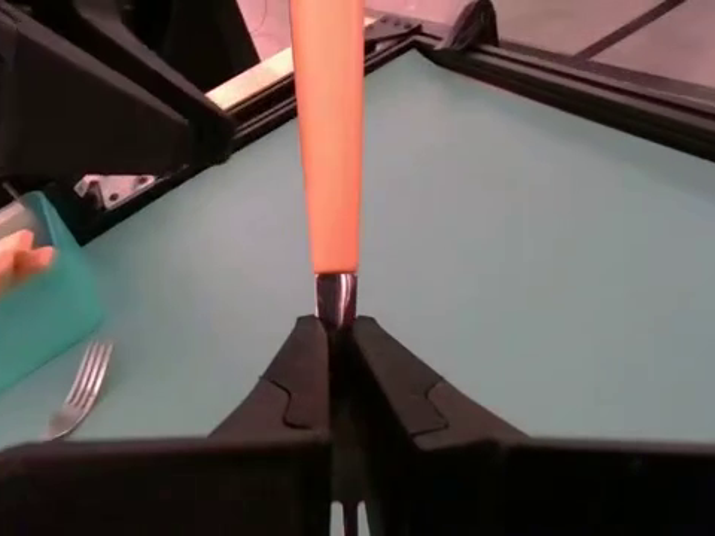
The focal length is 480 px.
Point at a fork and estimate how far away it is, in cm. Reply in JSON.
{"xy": [70, 414], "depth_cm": 29.9}
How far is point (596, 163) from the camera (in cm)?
29.3
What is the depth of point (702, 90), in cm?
150.3
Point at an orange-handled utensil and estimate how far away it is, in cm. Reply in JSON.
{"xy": [335, 171], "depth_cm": 10.6}
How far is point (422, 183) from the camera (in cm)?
33.8
